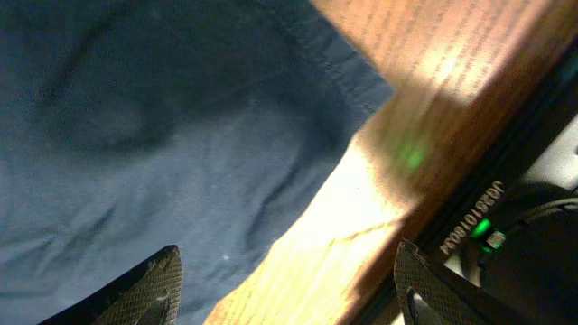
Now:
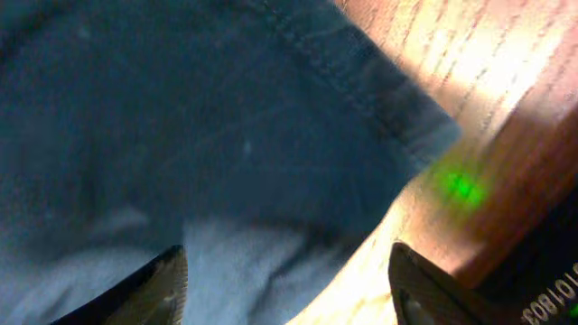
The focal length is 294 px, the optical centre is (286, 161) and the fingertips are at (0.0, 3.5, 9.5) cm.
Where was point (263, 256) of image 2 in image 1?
[259, 184]
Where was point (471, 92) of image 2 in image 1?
[409, 76]
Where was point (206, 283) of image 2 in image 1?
[215, 207]
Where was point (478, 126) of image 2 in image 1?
[415, 102]
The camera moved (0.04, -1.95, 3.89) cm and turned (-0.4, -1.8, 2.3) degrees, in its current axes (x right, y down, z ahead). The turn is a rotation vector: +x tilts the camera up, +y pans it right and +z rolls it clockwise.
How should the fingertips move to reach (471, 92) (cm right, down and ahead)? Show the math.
Match in image 1: (409, 76)
Lens distortion: small
With the camera's turn undone = (409, 76) rotated by (0.4, 1.8, -2.3) degrees = (417, 67)
Shift in x = 417 - 471 = -54 px
Pixels from centre = 417 - 286 = 131 px
Depth = (focal length * move right - pixels from centre * move ahead) / shift = (294 * 0.04 - 131 * 3.89) / (-54) = (11.76 - 509.59) / (-54) = -497.83 / (-54) = 9.2 cm
Right of the camera = (x - centre x) * depth / focal length = (471 - 286) * 9.2 / 294 = 5.8 cm
Down from the camera = (y - centre y) * depth / focal length = (92 - 161) * 9.2 / 294 = -2.2 cm
From the fingertips = (right, down, depth) - fingertips = (5.8, -2.2, 9.2) - (0.0, 3.5, 9.5) = (5.8, -5.7, -0.3) cm
Between the fingers? no
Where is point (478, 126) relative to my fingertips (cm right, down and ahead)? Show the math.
Match in image 1: (415, 102)
Lens distortion: small
With the camera's turn undone = (415, 102) rotated by (0.4, 1.8, -2.3) degrees = (424, 94)
Shift in x = 424 - 478 = -54 px
Pixels from centre = 424 - 286 = 138 px
Depth = (focal length * move right - pixels from centre * move ahead) / shift = (294 * 0.04 - 138 * 3.89) / (-54) = (11.76 - 536.82) / (-54) = -525.06 / (-54) = 9.7 cm
Right of the camera = (x - centre x) * depth / focal length = (478 - 286) * 9.7 / 294 = 6.3 cm
Down from the camera = (y - centre y) * depth / focal length = (126 - 161) * 9.7 / 294 = -1.2 cm
From the fingertips = (right, down, depth) - fingertips = (6.3, -1.2, 9.7) - (0.0, 3.5, 9.5) = (6.3, -4.7, 0.2) cm
Between the fingers? no
